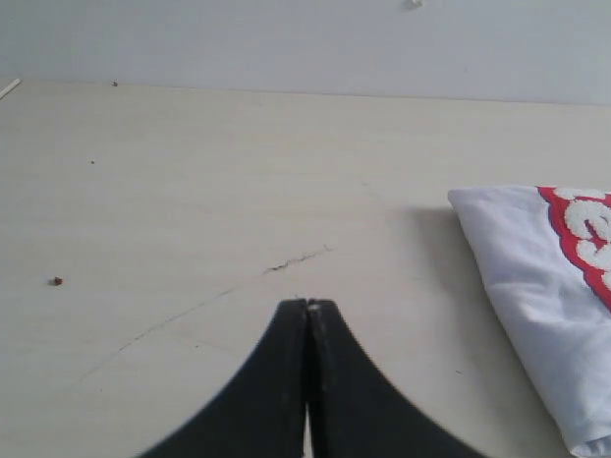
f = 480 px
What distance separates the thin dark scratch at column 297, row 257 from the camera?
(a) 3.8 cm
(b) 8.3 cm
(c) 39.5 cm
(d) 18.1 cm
c
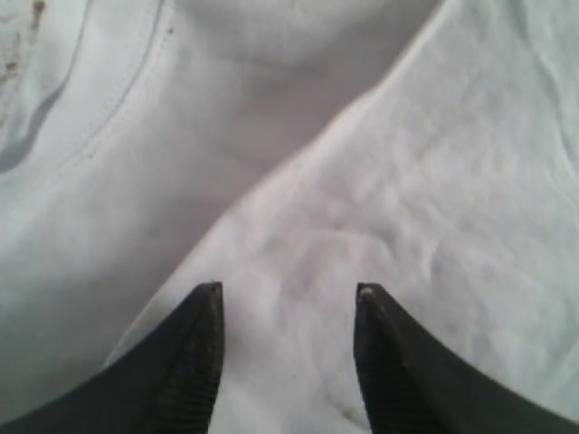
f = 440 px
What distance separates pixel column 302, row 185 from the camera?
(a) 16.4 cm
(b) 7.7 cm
a
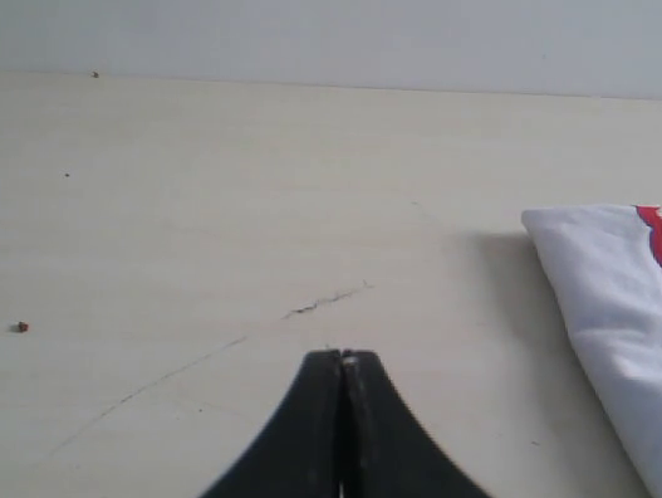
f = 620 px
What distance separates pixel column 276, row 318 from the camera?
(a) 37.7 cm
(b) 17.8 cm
a
